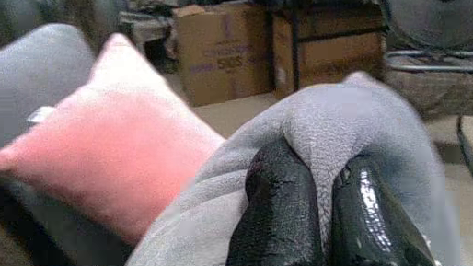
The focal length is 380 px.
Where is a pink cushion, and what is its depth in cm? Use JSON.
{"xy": [99, 142], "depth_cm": 49.2}
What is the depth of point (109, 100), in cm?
52.9
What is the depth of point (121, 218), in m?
0.487
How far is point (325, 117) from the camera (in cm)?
8.5
